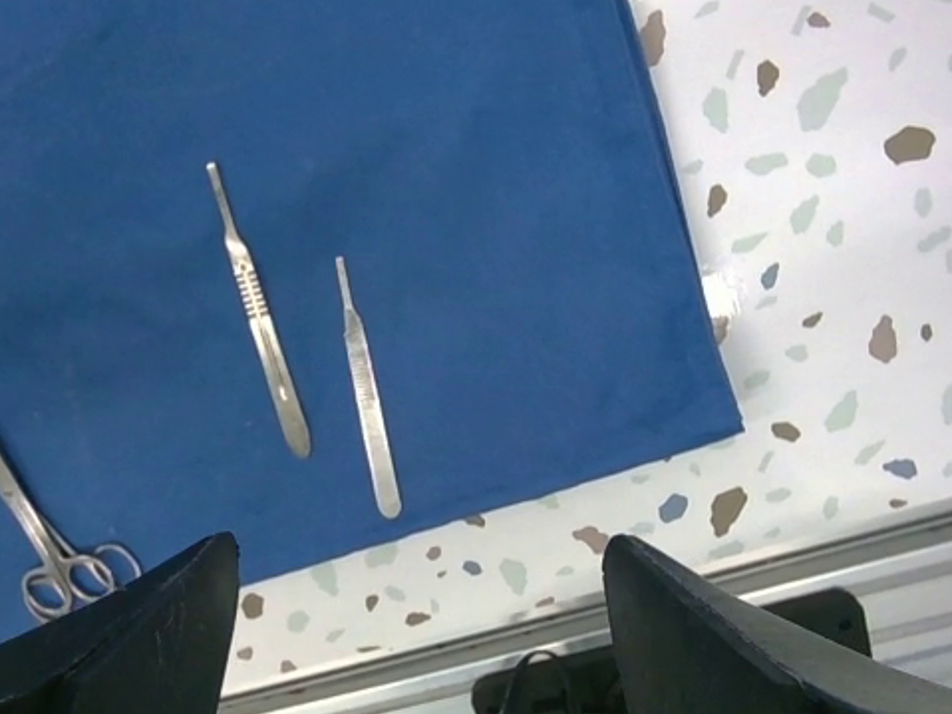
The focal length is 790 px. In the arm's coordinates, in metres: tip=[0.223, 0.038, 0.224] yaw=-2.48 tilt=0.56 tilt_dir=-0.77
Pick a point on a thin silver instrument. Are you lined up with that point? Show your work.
Thin silver instrument: at (289, 412)
Where the gripper would land: (468, 350)
Error right in the image ~ -0.084 m
Error up in the image ~ -0.031 m
Image right, in the arm's axes = (cos(yaw), sin(yaw)) = (cos(-2.48), sin(-2.48)) = (-0.789, -0.614)
Image up, in the arm's axes = (-sin(yaw), cos(yaw)) = (0.614, -0.789)
Move = error right * image right + error up * image up = -0.084 * (-0.789, -0.614) + (-0.031) * (0.614, -0.789) = (0.047, 0.076) m
New position = tip + move = (0.223, 0.038) + (0.047, 0.076) = (0.270, 0.114) m
Distance to move = sqrt(0.047**2 + 0.076**2) = 0.089 m
Lined up (within 0.02 m)? 0.089 >= 0.02, so no
